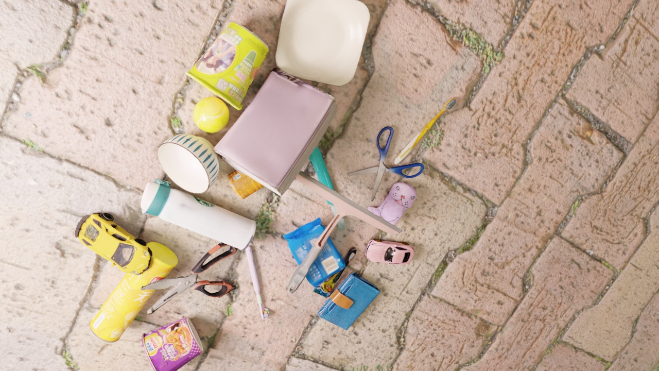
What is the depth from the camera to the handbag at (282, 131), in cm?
87.0
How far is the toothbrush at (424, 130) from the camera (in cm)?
103.0
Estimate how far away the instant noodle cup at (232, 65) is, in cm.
83.3
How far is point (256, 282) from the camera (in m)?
1.046
